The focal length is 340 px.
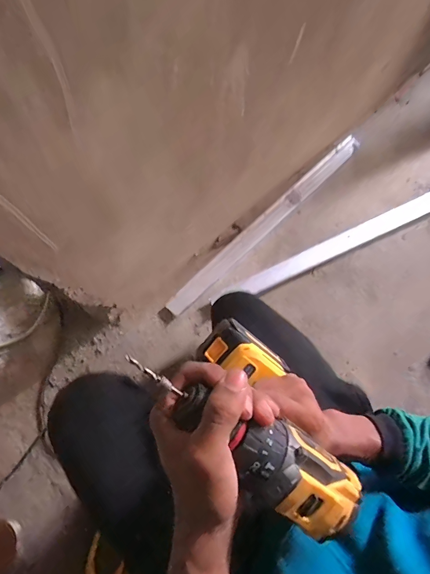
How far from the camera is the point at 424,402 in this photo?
30.65 inches

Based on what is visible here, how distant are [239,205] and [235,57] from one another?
0.45m

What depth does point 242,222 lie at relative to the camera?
3.012ft

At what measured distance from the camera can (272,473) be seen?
0.747 ft

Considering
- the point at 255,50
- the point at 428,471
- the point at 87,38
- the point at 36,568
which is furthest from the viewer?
the point at 36,568

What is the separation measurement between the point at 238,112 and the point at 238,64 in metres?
0.07

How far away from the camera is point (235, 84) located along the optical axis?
0.48m

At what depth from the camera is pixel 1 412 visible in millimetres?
787

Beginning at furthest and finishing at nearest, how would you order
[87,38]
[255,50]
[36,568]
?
[36,568], [255,50], [87,38]

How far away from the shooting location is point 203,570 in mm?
221

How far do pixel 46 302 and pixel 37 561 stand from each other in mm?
548

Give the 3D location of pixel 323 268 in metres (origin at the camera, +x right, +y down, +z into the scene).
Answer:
(0.277, -0.048, 0.859)

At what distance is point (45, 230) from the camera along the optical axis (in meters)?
0.43

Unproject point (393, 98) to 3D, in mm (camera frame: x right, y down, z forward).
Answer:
(674, -711, 1266)

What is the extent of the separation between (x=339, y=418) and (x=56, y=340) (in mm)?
705

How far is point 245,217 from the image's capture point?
36.04 inches

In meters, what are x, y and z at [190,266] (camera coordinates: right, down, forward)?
(-0.064, -0.052, 0.869)

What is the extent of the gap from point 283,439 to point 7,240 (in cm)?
37.5

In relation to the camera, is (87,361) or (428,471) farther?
(87,361)

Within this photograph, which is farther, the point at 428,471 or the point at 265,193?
the point at 265,193

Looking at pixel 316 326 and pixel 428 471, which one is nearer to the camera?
pixel 428 471

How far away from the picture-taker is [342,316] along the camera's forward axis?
844 millimetres

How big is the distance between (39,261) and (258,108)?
42.1cm
